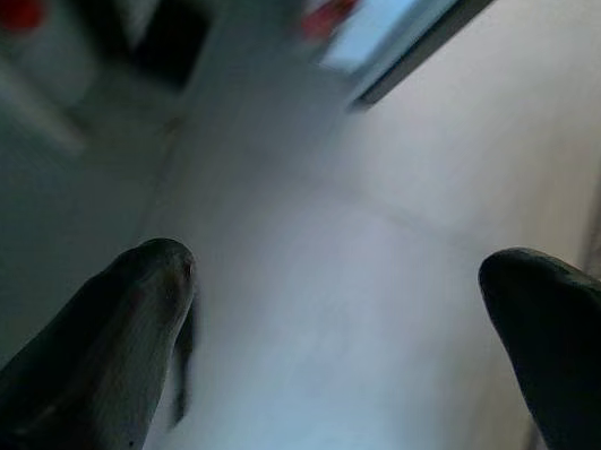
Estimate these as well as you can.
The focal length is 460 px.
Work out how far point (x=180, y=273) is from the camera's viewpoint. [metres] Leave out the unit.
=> 0.095
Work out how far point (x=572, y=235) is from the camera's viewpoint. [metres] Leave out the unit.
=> 0.865
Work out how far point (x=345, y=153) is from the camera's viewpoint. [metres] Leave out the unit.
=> 0.826
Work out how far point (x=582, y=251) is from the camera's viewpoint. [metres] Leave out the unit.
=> 0.867
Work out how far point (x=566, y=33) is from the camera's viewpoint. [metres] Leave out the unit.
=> 0.880
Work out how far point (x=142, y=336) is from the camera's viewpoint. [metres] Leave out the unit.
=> 0.074
